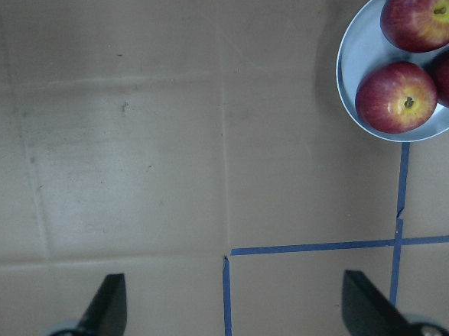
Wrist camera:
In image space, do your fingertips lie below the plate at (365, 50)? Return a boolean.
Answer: True.
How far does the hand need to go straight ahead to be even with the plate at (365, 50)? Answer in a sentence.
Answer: Measured along the approach axis, the fingertips are short of the plate at (365, 50) by 10.9 in.
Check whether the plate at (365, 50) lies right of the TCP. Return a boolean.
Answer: True
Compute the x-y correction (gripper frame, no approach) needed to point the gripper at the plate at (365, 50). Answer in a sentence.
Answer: Aligning the claw with the plate at (365, 50) in gripper coordinates takes 6.8 in right and 6.0 in up.
